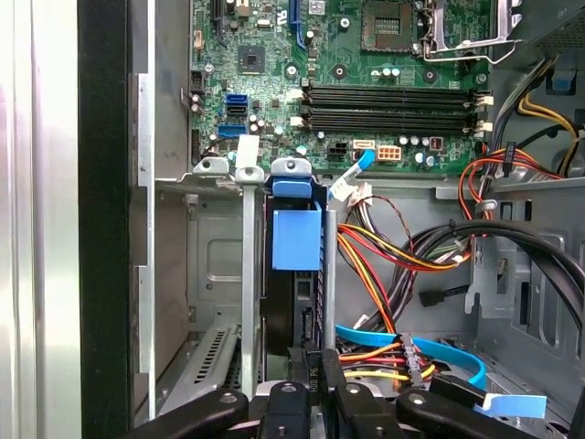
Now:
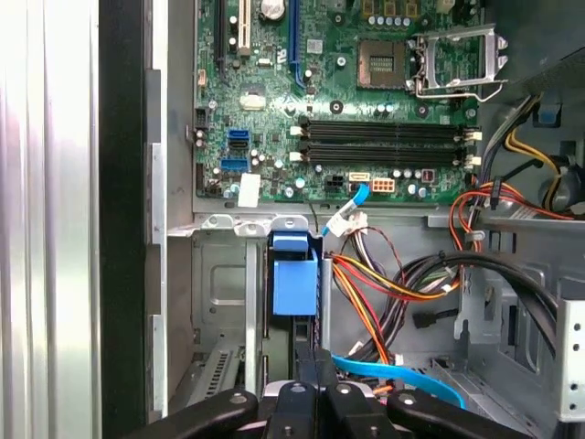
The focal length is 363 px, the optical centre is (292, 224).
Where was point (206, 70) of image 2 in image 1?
[202, 32]
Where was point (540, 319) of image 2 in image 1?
[561, 284]
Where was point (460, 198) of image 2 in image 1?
[470, 167]
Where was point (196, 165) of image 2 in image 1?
[192, 132]
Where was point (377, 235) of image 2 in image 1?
[384, 204]
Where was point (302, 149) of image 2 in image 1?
[303, 113]
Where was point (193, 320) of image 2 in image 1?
[188, 296]
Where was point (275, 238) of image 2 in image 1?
[275, 183]
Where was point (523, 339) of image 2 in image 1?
[536, 316]
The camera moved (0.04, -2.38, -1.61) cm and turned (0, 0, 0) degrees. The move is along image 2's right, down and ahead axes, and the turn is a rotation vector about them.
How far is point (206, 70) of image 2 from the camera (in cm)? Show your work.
In image 1: (202, 32)
Lens distortion: small
With the camera's turn undone = (202, 32) rotated by (0, 0, 0) degrees = (202, 32)
Disparity in y = 32 - 70 = -38 px
Pixels from centre = 32 - 224 = -192 px
Depth = (focal length * move down - pixels from centre * move ahead) / disparity = (363 * (-2.38) - (-192) * (-1.61)) / (-38) = (-863.94 - 309.12) / (-38) = -1173.06 / (-38) = 30.9 cm
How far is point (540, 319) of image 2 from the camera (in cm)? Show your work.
In image 1: (561, 284)
Lens distortion: small
With the camera's turn undone = (561, 284) rotated by (0, 0, 0) degrees = (561, 284)
Disparity in y = 284 - 319 = -35 px
Pixels from centre = 284 - 224 = 60 px
Depth = (focal length * move down - pixels from centre * move ahead) / disparity = (363 * (-2.38) - 60 * (-1.61)) / (-35) = (-863.94 - (-96.6)) / (-35) = -767.34 / (-35) = 21.9 cm
